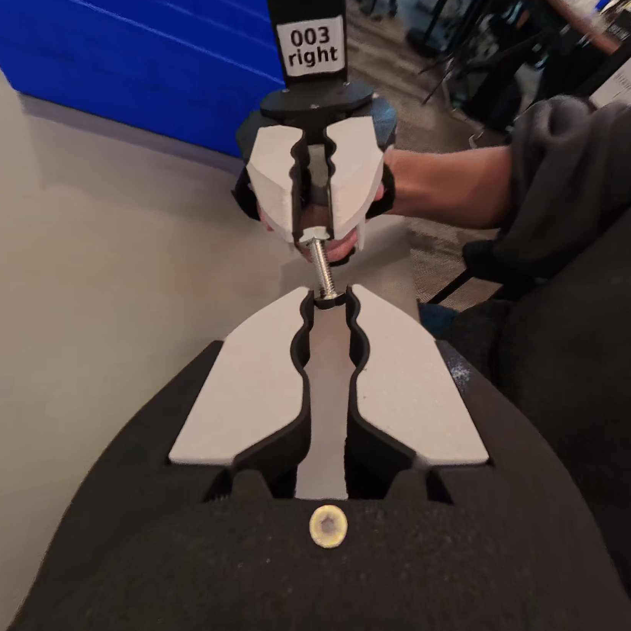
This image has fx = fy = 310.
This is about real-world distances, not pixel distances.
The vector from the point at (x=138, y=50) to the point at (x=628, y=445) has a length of 0.548 m.
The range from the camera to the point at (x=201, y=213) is 0.321 m.
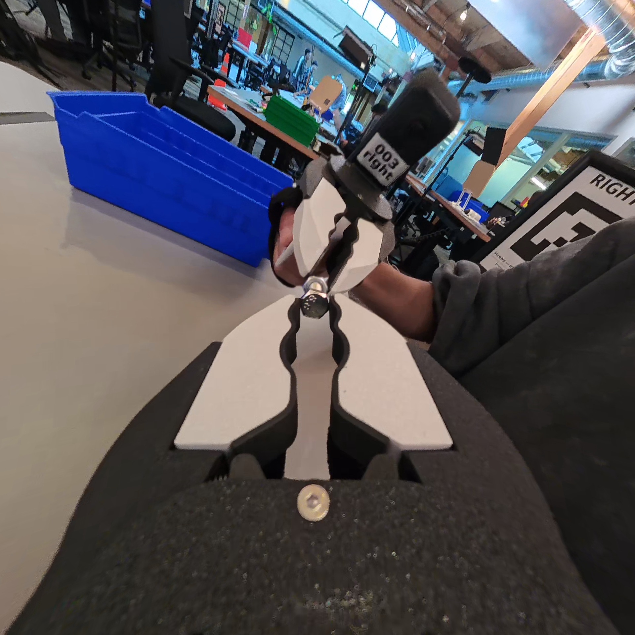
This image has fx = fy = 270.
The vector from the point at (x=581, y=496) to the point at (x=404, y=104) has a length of 0.349 m.
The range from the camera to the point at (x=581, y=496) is 0.228 m.
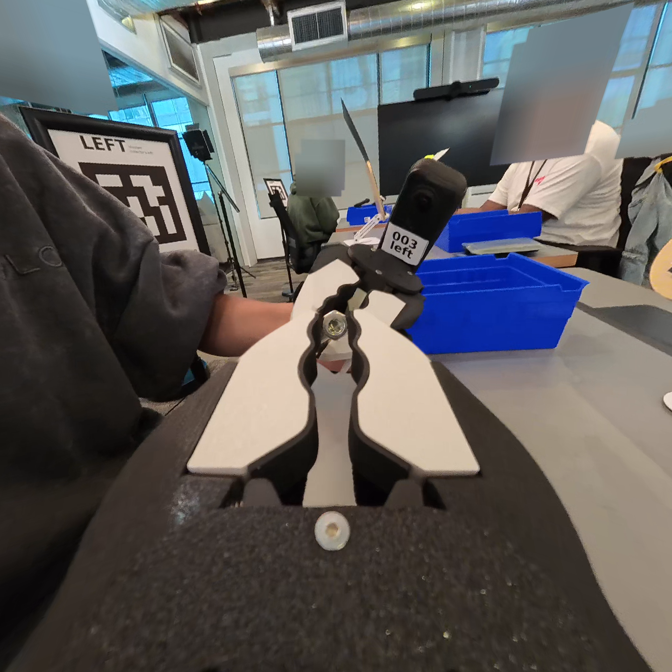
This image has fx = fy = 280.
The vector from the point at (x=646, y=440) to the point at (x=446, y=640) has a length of 0.361 m.
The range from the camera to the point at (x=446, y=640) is 0.038 m.
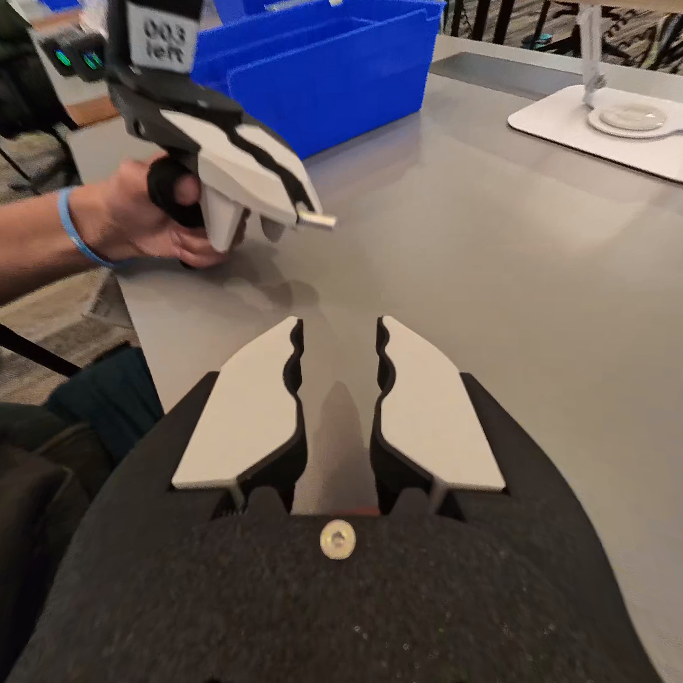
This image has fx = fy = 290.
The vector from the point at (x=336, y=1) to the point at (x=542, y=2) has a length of 4.602 m.
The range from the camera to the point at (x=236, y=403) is 0.081 m.
